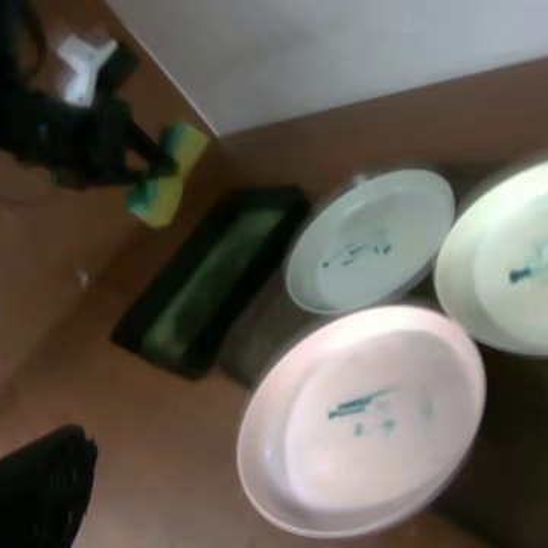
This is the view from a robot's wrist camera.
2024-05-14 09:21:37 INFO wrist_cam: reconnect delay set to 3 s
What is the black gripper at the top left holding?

It is holding a yellow and green sponge.

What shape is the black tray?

The black tray is rectangular.

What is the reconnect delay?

The reconnect delay is 3 s.

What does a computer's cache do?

A cache keeps frequently used data close at hand so it can be accessed faster.

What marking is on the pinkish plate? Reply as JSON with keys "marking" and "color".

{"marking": "streaks and spots", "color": "teal"}

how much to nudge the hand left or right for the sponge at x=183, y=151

138 mm left.

